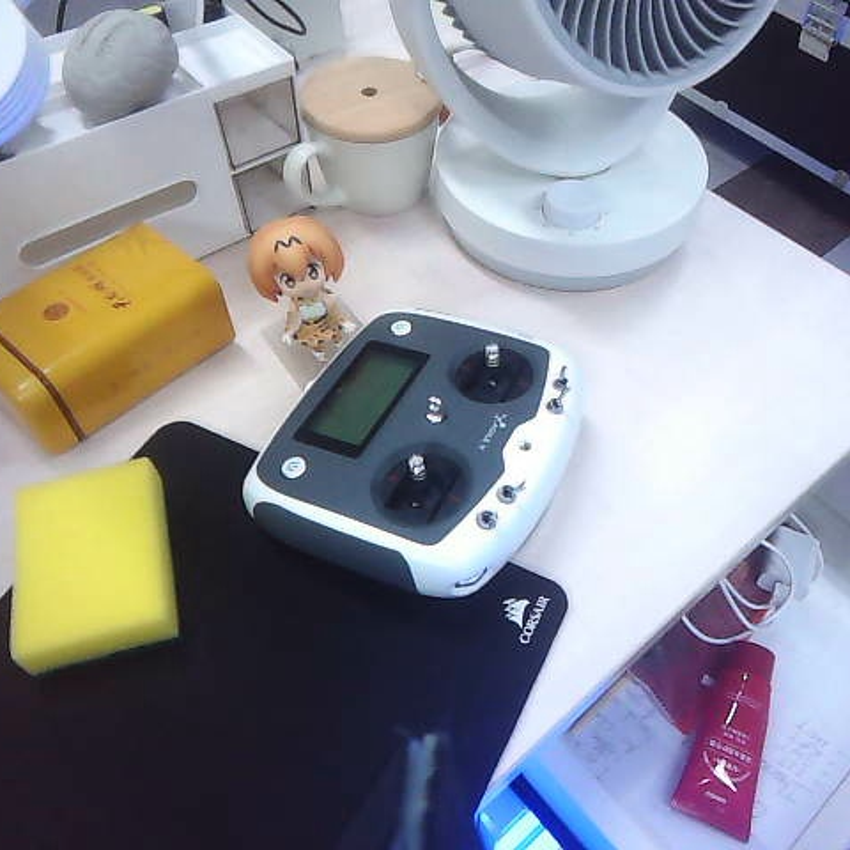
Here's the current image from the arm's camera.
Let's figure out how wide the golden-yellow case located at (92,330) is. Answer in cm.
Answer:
The estimated width of the golden-yellow case located at (92,330) is 9.4 cm.
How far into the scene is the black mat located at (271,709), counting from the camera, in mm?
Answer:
The black mat located at (271,709) has a depth from the camera of 397 mm.
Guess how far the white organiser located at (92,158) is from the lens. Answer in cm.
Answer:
Seen from the camera, the white organiser located at (92,158) lies at a depth of 49.2 cm.
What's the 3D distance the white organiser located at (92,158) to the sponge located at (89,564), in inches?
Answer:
Straight-line distance, the white organiser located at (92,158) to the sponge located at (89,564): 9.9 in.
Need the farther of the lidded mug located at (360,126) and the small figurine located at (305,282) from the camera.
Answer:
As for the lidded mug located at (360,126) and the small figurine located at (305,282), the farther away is the lidded mug.
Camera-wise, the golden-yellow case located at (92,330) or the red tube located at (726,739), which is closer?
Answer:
Of the golden-yellow case located at (92,330) and the red tube located at (726,739), the lower depth value goes to the golden-yellow case.
